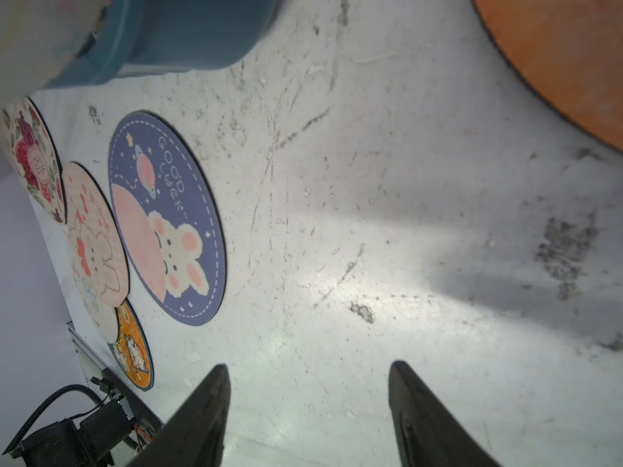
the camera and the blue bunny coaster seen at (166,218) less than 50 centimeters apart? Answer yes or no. yes
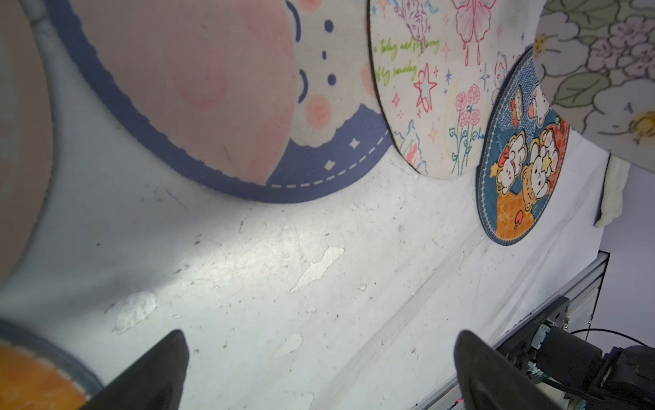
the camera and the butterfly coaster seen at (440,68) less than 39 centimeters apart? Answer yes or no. yes
